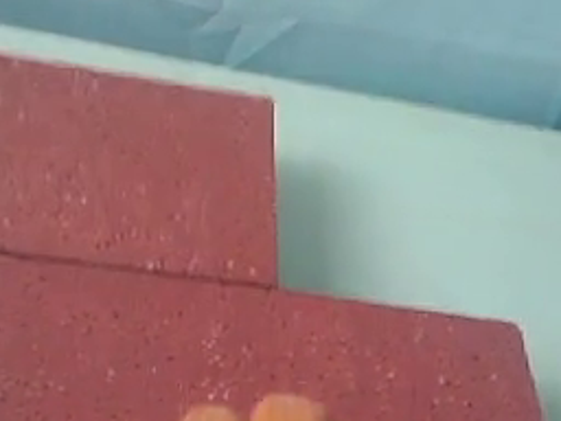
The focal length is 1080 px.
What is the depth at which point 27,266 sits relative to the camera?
1.425 ft

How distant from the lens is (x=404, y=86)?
65.9 cm

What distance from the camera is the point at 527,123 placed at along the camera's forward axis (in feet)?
2.237

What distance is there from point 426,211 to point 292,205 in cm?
7.5

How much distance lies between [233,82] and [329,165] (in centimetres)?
8.1

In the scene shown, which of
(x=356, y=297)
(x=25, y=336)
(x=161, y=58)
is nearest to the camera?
(x=25, y=336)

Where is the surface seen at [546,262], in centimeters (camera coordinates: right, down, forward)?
(14.2, 2.7, 58.0)

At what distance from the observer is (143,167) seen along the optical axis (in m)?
0.485

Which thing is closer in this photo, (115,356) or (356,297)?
(115,356)

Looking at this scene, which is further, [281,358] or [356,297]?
[356,297]

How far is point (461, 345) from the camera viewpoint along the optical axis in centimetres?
46.3

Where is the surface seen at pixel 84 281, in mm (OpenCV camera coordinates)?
(-80, 29, 437)

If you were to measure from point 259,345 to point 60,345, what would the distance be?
0.261 feet

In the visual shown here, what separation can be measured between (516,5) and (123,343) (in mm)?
325

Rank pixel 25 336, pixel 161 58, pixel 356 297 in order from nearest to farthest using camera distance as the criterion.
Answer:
1. pixel 25 336
2. pixel 356 297
3. pixel 161 58

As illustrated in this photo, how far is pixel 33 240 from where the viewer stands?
44.4 centimetres

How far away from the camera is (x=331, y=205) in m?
0.569

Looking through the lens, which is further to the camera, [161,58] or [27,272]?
[161,58]

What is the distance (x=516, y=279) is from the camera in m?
0.566

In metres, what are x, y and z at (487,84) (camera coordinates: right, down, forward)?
(0.126, -0.077, 0.658)

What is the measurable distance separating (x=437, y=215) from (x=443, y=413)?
164 millimetres

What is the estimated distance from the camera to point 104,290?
436mm

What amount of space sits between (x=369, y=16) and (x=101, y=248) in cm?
25.0
